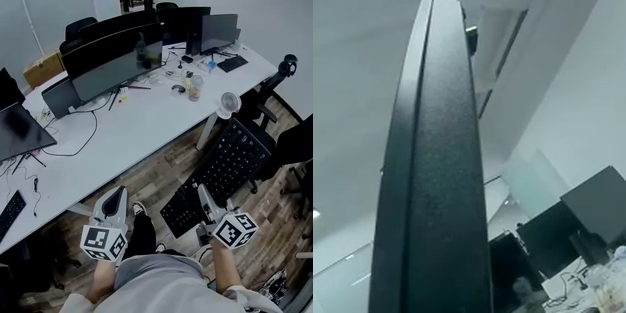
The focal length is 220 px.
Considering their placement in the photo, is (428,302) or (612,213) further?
(612,213)

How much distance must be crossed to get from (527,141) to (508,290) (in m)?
3.172

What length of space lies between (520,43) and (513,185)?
7.656 feet

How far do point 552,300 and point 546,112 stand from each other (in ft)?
9.053

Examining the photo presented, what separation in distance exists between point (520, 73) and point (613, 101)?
1522 mm

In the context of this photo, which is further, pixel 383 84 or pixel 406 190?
pixel 383 84

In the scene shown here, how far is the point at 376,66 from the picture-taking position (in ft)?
8.621

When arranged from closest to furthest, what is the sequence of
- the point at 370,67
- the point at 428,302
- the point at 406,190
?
the point at 428,302
the point at 406,190
the point at 370,67

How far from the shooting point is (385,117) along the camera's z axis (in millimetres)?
3260

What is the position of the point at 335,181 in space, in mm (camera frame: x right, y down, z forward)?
(-2284, 291, 3442)

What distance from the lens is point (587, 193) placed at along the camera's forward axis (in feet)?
3.957

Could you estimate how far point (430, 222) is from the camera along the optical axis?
0.212 feet

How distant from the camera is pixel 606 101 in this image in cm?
244.7

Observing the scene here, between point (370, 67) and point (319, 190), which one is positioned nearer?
point (370, 67)

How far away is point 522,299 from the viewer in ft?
2.565

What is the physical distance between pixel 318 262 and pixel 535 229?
331.1cm

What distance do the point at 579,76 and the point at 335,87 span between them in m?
2.828

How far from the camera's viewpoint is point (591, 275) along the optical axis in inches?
23.45

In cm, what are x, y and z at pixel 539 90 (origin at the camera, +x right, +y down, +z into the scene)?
(98.7, -96.9, 329.0)

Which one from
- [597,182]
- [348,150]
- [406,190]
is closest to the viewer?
[406,190]

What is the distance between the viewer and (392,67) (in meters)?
2.785

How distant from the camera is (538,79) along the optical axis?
3.263 meters

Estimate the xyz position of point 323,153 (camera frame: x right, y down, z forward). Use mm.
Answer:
(-2072, -171, 2910)
